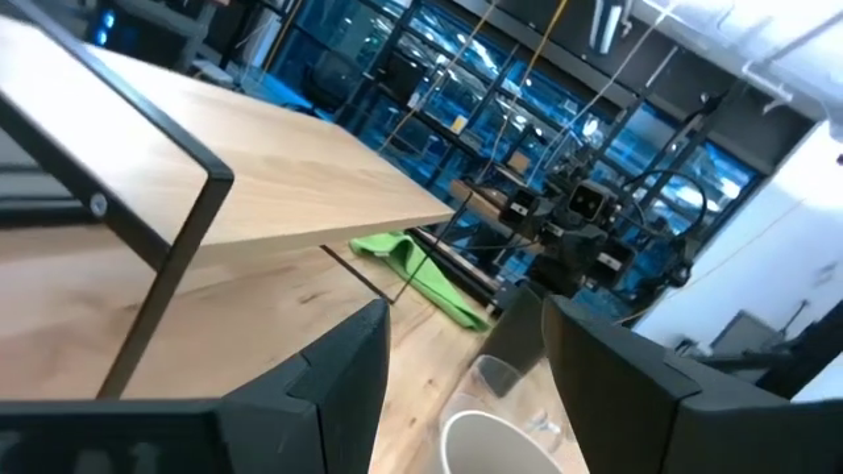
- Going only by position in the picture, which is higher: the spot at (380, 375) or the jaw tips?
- The jaw tips.
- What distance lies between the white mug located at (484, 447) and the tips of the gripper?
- 14.5 cm.
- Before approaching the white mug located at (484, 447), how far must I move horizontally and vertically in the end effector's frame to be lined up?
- 2.0 cm right, 12.2 cm down.
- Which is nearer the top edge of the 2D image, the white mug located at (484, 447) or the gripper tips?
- The gripper tips.
